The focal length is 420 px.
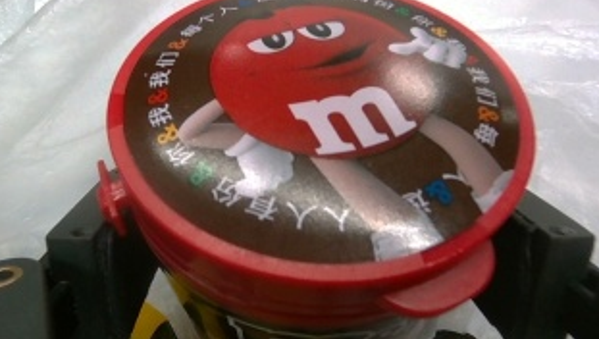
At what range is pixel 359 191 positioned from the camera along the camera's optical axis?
0.193ft

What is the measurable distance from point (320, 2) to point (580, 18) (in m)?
0.180

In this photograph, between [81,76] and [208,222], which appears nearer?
[208,222]

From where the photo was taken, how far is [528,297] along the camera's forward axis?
76mm

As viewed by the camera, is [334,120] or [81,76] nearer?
[334,120]

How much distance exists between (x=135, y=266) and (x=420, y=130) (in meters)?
0.058

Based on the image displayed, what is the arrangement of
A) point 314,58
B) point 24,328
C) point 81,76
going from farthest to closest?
point 81,76, point 314,58, point 24,328

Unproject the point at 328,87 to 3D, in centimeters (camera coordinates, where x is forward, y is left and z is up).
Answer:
(7.0, -0.5, 1.4)

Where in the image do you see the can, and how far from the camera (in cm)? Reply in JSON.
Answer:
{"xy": [322, 116], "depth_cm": 6.6}

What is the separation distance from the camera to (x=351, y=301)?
0.055 m

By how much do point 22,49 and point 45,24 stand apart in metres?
0.020

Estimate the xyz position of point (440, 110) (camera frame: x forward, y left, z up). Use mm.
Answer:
(69, -23, 10)

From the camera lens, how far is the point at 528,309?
7.6 cm

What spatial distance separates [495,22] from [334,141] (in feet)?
0.606

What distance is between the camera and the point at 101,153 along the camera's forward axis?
157 millimetres

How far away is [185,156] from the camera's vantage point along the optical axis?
0.061m

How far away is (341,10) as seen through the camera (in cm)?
8.4

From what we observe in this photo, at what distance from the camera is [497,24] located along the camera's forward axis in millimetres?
209
